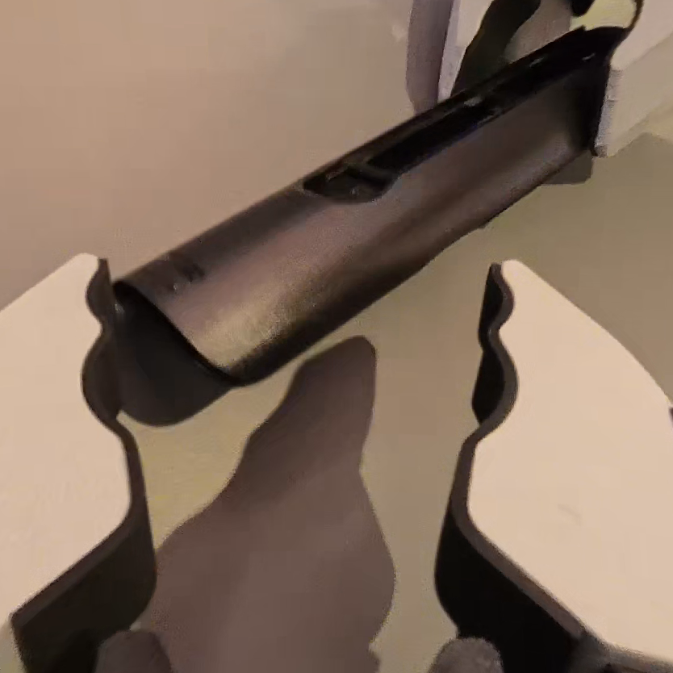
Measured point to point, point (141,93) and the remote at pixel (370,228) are 7.7 centimeters apart.
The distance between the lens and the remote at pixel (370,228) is 13.8 centimeters.
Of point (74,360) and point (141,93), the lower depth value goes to point (74,360).
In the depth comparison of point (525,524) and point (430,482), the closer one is point (525,524).
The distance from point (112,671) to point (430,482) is 12.4 centimeters.
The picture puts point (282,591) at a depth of 14.9 centimeters.
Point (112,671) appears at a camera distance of 5.8 centimeters.
